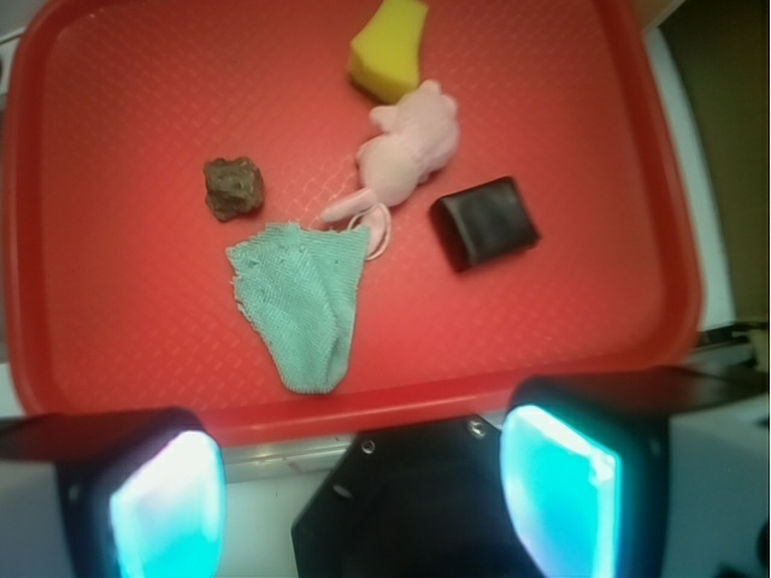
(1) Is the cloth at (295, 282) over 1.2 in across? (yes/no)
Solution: yes
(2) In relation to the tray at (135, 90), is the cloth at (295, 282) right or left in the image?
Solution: right
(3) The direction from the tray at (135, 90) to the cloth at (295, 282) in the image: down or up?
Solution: down
